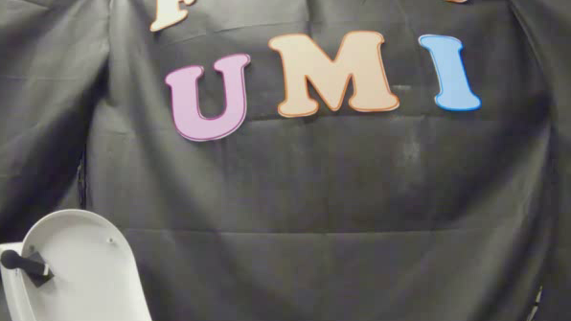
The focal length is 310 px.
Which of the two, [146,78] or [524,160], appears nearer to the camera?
[524,160]

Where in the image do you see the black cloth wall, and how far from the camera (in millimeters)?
[308,224], 822 millimeters

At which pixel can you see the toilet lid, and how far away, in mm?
(88, 291), 483 mm

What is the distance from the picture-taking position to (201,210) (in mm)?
894

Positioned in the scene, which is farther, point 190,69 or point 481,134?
point 190,69

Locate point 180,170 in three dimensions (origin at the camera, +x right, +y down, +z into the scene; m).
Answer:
(-0.322, 0.027, 0.934)

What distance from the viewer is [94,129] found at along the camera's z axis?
998 mm

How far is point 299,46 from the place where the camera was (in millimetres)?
880

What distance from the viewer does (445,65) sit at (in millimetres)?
800

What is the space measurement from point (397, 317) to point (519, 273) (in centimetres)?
41.1

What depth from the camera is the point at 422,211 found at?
770 mm

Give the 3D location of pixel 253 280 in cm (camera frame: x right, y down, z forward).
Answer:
(-8.8, 38.4, 81.9)

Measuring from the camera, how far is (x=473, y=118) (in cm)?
77.2

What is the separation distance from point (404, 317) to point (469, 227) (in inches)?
13.32

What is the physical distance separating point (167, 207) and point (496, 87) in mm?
1105

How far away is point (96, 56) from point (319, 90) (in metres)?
0.855

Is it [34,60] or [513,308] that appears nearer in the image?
[513,308]

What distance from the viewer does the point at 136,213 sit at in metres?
0.929

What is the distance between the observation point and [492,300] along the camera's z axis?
0.671 metres

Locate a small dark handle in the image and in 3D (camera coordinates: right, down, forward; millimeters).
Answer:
(25,263), at (-432, 172, 360)
